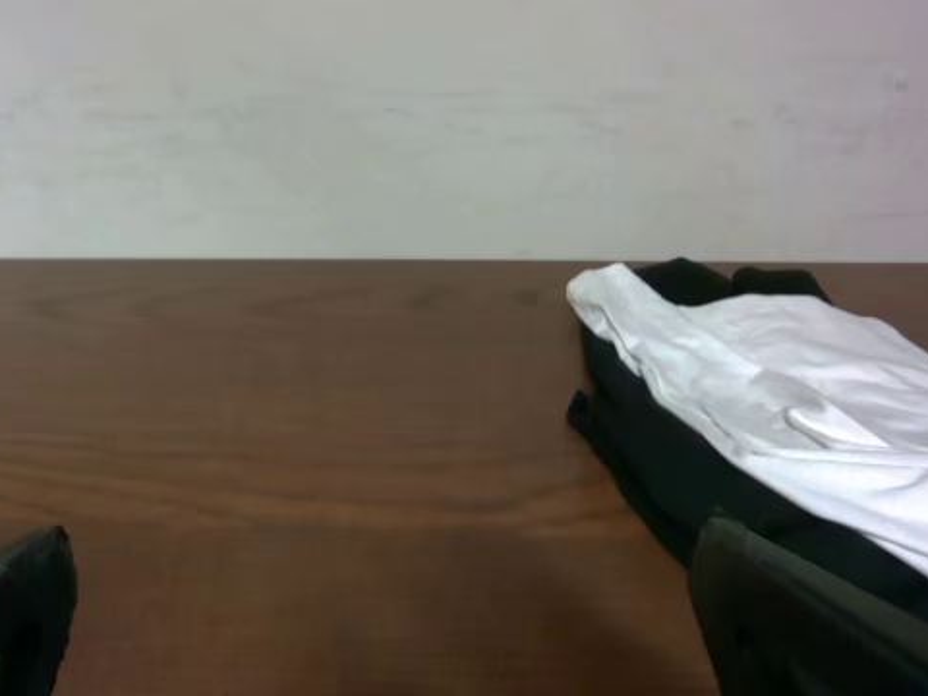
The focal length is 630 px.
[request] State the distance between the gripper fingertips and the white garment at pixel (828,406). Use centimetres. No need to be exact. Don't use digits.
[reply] thirty-five centimetres
